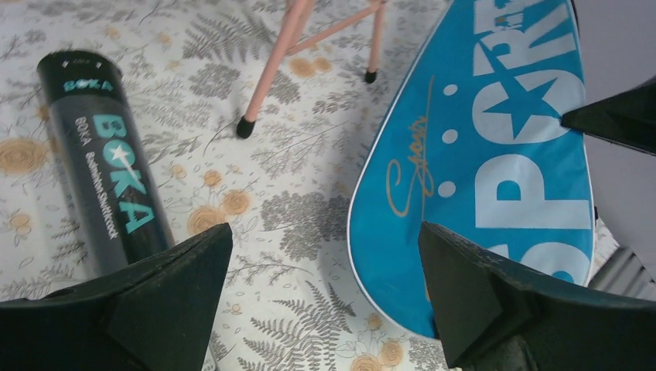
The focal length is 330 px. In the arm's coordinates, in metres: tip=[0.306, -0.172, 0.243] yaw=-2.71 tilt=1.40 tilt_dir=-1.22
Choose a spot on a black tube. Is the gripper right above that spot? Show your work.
Black tube: pixel (112, 187)
Where the gripper would land: (235, 309)
Error right in the image: about -0.124 m
Error up in the image: about 0.079 m
Image right, in the arm's axes = (cos(yaw), sin(yaw)) = (cos(-2.71), sin(-2.71)) = (-0.908, -0.418)
Image up, in the arm's axes = (-sin(yaw), cos(yaw)) = (0.418, -0.908)
Move = error right * image right + error up * image up = -0.124 * (-0.908, -0.418) + 0.079 * (0.418, -0.908) = (0.146, -0.020) m
New position = tip + move = (0.306, -0.172) + (0.146, -0.020) = (0.452, -0.192) m
Distance to move = sqrt(0.146^2 + (-0.020)^2) = 0.147 m
Lined up (within 0.02 m)? 0.147 >= 0.02, so no
